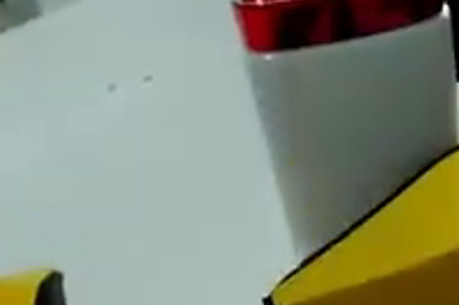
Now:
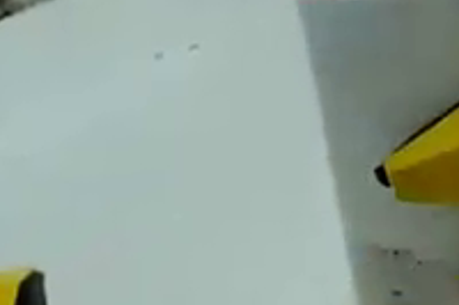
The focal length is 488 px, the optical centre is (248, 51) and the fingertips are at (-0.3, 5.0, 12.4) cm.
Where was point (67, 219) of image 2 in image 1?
[33, 248]
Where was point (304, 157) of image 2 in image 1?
[257, 192]
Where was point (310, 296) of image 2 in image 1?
out of view
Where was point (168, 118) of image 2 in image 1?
[124, 150]
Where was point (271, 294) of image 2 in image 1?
out of view
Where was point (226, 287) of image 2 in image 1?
out of view
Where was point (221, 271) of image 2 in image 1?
out of view
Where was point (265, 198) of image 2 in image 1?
[217, 234]
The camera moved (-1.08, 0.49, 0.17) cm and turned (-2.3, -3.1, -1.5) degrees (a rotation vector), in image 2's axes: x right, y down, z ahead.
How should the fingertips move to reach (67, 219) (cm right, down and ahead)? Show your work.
Same point in image 1: (33, 248)
Lens distortion: too large to triangulate
Depth: about 23.4 cm
Right of the camera: about -9.6 cm
Down from the camera: about 8.8 cm
Offset = (right, down, depth) - fingertips = (-9.6, 8.8, 23.4) - (-0.3, 5.0, 12.4) = (-9.3, 3.8, 11.0) cm
If I closed now, would that point be between the fingertips? no
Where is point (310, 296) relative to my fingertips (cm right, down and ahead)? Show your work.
Same point in image 1: out of view, so can't triangulate
Depth: about 16.0 cm
Right of the camera: about 2.2 cm
Down from the camera: about 8.9 cm
Offset = (right, down, depth) - fingertips = (2.2, 8.9, 16.0) - (-0.3, 5.0, 12.4) = (2.5, 3.9, 3.6) cm
If I closed now, would that point be between the fingertips? no
